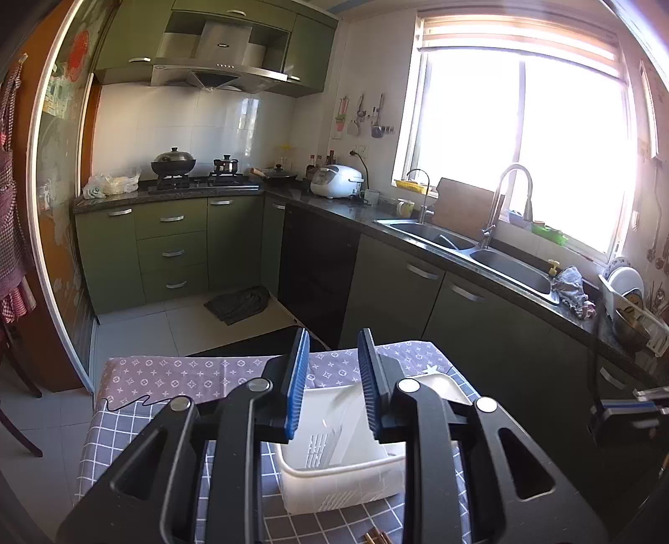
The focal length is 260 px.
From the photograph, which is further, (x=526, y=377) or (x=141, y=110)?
(x=141, y=110)

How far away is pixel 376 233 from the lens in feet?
3.18

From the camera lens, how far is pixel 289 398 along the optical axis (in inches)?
2.93

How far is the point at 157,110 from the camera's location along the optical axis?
1.25 m

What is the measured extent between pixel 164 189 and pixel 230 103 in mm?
925

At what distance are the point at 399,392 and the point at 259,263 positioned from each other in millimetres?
1832

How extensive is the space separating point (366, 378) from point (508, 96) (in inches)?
62.58

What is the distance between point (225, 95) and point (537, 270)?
7.585 feet

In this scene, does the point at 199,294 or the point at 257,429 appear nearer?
the point at 257,429

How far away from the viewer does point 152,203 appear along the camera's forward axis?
1.14 m

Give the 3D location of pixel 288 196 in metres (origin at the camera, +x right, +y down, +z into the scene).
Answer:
(-0.255, -0.457, 1.447)

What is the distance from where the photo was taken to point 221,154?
68.61 inches

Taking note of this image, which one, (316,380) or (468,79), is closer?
(316,380)

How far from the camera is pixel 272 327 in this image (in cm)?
155.5

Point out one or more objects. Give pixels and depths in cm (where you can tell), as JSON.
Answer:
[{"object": "dark chair", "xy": [26, 382]}, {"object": "sink counter", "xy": [480, 250], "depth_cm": 95.5}, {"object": "white utensil holder", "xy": [334, 485], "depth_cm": 11.7}]

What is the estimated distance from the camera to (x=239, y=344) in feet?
4.48

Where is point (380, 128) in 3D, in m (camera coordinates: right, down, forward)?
(0.314, -0.948, 1.463)

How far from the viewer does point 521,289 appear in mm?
617
